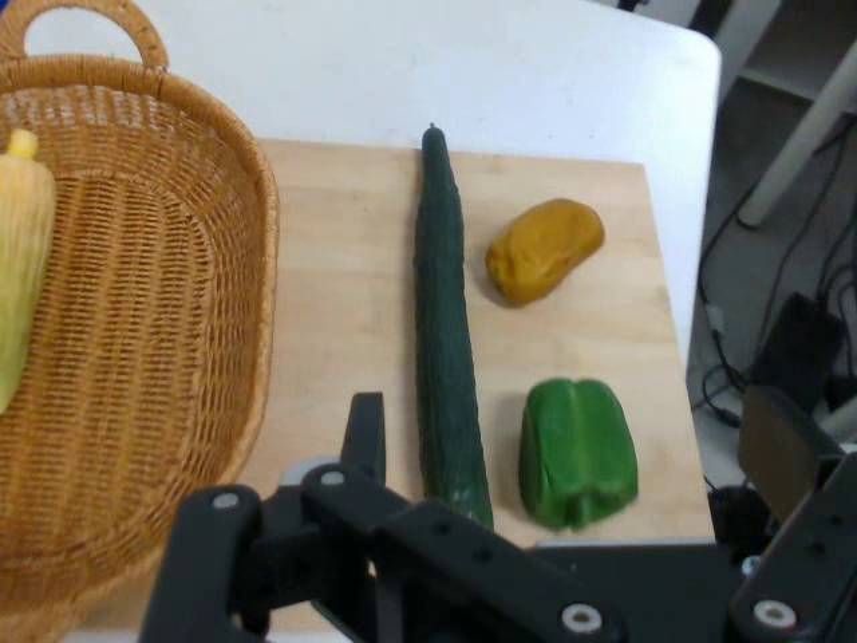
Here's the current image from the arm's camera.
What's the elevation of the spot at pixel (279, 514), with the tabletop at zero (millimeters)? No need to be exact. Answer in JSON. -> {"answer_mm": 357}
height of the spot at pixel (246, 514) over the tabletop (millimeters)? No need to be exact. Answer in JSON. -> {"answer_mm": 367}
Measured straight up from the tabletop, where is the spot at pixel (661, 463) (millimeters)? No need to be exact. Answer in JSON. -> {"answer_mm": 0}
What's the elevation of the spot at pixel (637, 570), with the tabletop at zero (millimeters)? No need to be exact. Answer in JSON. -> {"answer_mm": 384}
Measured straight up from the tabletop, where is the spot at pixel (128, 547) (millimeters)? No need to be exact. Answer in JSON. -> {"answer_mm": 17}
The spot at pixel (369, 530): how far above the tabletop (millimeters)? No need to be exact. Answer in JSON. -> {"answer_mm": 372}
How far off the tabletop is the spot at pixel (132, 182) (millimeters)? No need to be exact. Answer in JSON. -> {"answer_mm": 16}
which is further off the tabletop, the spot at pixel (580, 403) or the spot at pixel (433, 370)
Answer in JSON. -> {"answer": "spot at pixel (580, 403)"}
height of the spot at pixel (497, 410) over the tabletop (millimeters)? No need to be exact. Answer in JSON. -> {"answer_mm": 0}
